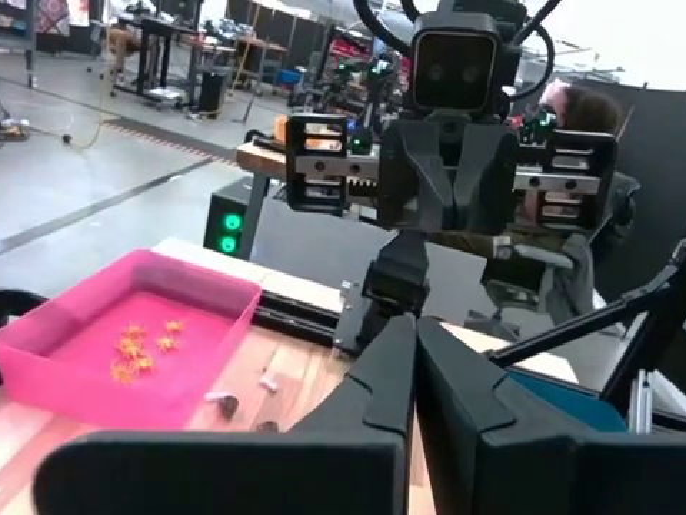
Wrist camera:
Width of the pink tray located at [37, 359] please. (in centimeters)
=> 19.9 centimeters.
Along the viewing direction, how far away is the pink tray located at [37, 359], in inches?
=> 16.3 inches.
